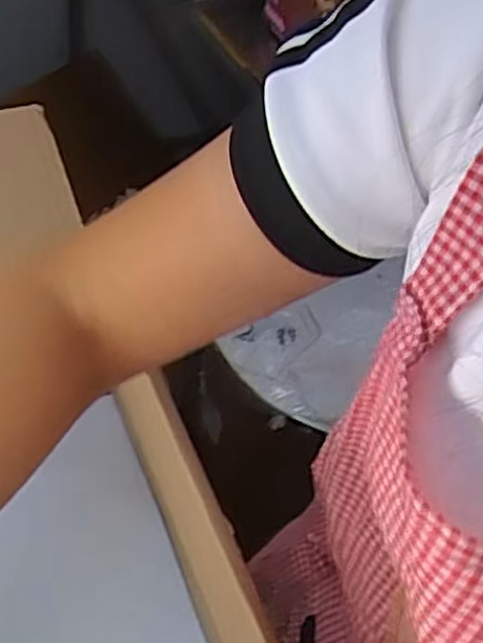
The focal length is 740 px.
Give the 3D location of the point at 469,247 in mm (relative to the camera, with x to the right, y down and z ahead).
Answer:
(73, -24, 251)

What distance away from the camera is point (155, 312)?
31.4cm

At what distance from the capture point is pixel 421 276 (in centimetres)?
26.8

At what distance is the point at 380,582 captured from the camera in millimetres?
349

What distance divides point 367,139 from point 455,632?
16.4 centimetres

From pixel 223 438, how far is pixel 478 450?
79.5 cm

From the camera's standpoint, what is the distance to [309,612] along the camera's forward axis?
1.539ft

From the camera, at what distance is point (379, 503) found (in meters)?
0.283

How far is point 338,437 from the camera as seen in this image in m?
0.340

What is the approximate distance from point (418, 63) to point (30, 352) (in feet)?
0.604

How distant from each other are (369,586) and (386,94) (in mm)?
225

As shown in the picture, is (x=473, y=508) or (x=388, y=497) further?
(x=388, y=497)

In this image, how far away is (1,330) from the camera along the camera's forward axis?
0.993 ft

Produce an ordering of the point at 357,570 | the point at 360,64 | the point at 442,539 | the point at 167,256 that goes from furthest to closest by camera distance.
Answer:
the point at 357,570 > the point at 167,256 > the point at 360,64 > the point at 442,539

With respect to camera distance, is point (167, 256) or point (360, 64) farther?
point (167, 256)

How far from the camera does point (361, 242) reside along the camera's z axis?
0.947 feet

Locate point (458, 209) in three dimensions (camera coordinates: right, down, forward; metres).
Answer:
(0.069, -0.036, 0.248)

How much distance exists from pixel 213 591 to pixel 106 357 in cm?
18.4

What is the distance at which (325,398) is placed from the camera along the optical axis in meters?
0.882

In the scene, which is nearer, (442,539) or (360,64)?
(442,539)

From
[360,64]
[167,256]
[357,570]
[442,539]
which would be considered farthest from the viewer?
[357,570]

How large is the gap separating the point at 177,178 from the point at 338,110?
85 millimetres

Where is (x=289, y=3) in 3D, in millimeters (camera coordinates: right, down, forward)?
(65, -445, 1055)
